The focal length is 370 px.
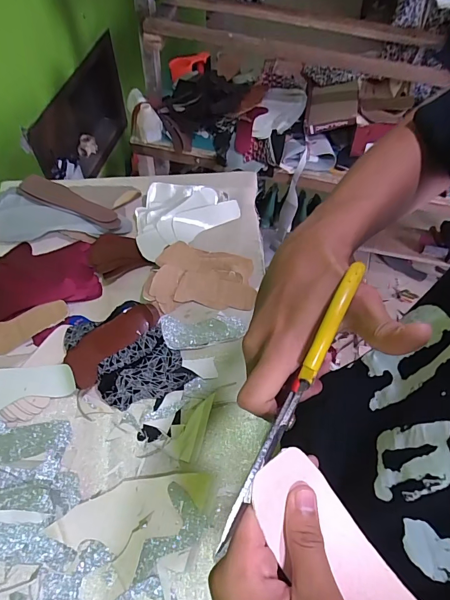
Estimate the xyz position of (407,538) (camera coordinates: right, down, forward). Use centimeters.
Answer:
(13.6, 17.8, 25.8)

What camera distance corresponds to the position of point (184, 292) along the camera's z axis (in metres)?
0.772

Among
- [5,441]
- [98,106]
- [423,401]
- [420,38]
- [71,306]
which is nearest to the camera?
[423,401]

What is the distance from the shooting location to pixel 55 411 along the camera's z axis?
635 mm

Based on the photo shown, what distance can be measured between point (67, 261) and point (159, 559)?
23.52 inches

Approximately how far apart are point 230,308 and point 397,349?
568 mm

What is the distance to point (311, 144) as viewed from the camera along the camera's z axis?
1.179m

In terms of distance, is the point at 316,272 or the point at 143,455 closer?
the point at 316,272

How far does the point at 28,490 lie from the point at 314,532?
534 millimetres

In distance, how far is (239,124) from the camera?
1.155m

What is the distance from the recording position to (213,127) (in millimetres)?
1205

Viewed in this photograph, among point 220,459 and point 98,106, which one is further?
point 98,106

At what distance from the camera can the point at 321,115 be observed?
1190 mm

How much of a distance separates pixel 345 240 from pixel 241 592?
240 mm

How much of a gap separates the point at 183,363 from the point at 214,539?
30.5cm

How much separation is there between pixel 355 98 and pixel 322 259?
3.625 ft

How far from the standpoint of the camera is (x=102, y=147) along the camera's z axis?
1.676 meters

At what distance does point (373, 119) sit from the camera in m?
1.197

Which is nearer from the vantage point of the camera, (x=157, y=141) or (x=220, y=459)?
(x=220, y=459)

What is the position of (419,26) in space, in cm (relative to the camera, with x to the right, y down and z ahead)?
(52.6, -72.9, 113.0)

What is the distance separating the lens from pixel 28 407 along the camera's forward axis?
62.6 centimetres

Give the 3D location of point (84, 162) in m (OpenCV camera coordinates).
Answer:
(-0.587, -0.553, 1.611)

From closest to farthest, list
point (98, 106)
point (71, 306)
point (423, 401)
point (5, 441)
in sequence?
point (423, 401) < point (5, 441) < point (71, 306) < point (98, 106)
